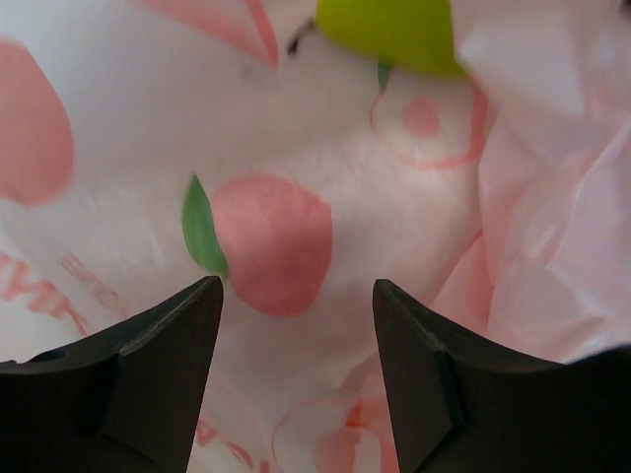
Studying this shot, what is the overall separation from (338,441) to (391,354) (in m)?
0.093

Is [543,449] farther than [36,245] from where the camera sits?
No

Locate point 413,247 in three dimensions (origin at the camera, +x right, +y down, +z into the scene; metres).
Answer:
(0.048, 0.002, 0.182)

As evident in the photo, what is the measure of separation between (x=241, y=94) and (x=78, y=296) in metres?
0.122

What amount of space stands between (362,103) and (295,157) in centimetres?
4.2

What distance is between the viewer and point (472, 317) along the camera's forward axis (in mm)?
178

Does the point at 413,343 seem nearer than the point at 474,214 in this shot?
Yes

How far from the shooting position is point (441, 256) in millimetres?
182

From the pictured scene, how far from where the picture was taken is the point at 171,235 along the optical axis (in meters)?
0.181

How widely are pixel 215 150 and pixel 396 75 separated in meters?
0.094

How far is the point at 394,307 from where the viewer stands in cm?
11.5

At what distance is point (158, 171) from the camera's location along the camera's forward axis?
0.183m

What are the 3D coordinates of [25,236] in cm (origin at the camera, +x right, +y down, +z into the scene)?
(-13.3, -0.3, 17.7)

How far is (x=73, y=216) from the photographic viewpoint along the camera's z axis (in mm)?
179

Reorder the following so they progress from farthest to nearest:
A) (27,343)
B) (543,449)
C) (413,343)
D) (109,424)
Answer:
(27,343)
(413,343)
(109,424)
(543,449)

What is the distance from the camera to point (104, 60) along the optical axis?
18.2cm

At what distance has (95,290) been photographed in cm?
17.7

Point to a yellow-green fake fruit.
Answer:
(389, 30)
